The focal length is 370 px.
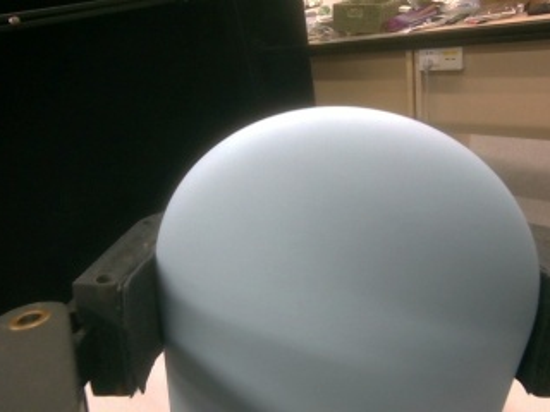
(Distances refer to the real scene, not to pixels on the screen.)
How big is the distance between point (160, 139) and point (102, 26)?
377mm

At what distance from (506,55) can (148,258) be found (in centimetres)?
163.2

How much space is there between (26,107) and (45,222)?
32.2 cm

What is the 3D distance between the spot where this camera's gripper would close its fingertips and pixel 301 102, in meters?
1.336

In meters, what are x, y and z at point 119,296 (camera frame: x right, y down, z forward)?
(-0.028, 0.017, 0.069)

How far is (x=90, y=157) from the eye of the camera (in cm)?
114.8

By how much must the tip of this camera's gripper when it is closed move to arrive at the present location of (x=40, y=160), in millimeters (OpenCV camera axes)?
(-664, -133, 938)

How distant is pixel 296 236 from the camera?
0.068m

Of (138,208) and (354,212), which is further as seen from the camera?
(138,208)

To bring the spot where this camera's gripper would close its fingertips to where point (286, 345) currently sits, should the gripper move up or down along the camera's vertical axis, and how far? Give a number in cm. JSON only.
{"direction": "down", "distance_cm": 1.9}

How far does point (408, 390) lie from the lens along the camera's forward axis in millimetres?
67

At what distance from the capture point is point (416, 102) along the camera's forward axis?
1.626 meters

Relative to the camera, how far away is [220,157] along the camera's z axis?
0.077 meters

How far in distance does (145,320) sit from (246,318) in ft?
0.075

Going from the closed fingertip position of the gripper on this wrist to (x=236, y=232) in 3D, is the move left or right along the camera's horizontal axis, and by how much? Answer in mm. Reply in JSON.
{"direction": "left", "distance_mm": 19}

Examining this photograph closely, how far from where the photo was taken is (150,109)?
126.2cm

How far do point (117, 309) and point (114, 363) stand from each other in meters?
0.012

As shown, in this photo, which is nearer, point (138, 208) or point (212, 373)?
point (212, 373)

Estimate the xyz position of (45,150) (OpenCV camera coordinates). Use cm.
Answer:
(-64.1, -15.6, 105.6)

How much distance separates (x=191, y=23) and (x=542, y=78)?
1.262m

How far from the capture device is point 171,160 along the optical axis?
1.346 m

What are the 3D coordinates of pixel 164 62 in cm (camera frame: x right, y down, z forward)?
(-37.1, -48.1, 125.9)

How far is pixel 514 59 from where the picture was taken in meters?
1.326

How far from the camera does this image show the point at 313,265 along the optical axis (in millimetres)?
67

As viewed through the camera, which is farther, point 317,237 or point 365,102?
point 365,102

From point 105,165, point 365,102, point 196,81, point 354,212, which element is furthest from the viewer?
point 365,102

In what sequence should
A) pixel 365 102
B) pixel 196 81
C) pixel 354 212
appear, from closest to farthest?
1. pixel 354 212
2. pixel 196 81
3. pixel 365 102
